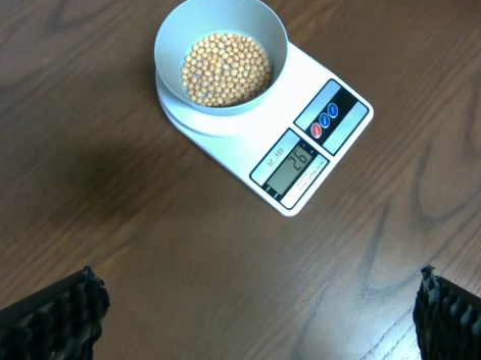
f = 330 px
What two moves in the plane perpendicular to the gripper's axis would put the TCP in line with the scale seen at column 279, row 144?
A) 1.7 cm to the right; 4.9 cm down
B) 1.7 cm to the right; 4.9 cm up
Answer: A)
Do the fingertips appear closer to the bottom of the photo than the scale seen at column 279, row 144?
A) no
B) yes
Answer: B)
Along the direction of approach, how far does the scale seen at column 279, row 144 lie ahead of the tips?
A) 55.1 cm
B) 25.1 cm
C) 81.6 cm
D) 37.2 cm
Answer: B)
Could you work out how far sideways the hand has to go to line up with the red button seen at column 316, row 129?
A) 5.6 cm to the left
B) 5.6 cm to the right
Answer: B)
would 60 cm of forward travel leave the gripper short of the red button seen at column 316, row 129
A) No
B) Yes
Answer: A)
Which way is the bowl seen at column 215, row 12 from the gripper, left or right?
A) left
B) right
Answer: A)
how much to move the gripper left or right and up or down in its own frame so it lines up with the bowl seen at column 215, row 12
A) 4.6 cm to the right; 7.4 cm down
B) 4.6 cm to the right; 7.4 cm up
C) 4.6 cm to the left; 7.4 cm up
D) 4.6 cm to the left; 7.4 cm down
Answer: C)
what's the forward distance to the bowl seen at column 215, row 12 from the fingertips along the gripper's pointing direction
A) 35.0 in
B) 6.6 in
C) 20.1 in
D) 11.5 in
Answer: D)
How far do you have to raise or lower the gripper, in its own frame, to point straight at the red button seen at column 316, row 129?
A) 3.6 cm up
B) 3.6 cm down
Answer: B)
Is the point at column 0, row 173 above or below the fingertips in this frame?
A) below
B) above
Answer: B)
